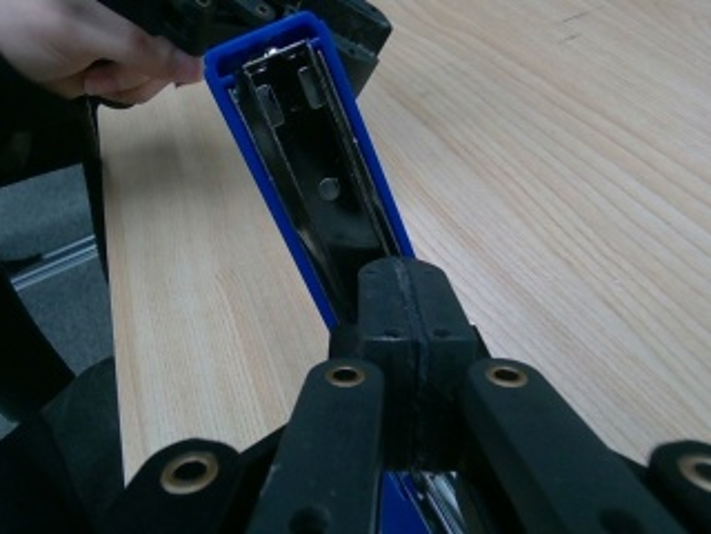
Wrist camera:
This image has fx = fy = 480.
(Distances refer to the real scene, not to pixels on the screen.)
Prompt: Please compute the straight-line distance between pixel (198, 190) and pixel (298, 36).
Response: 0.191 meters

Prompt: Any idea how far pixel (369, 508) is from pixel (267, 161)?
Response: 0.072 meters

Prompt: Tell me how far into the scene pixel (267, 161) sits, measured from the camera.
Response: 0.100 meters

Prompt: Pixel (629, 410) from pixel (541, 279), distance?
Response: 0.057 meters

Prompt: Which is at a greater distance from the camera, pixel (198, 190) or pixel (376, 201)?
Response: pixel (198, 190)

Prompt: Looking at this photo, what's the depth of pixel (298, 36)?
Response: 0.095 meters

Prompt: how about pixel (369, 508), is it farther than 0.03 meters from the camera
Response: yes

Prompt: Of pixel (629, 410) and pixel (541, 279), which is a longer way from the camera?
Response: pixel (541, 279)

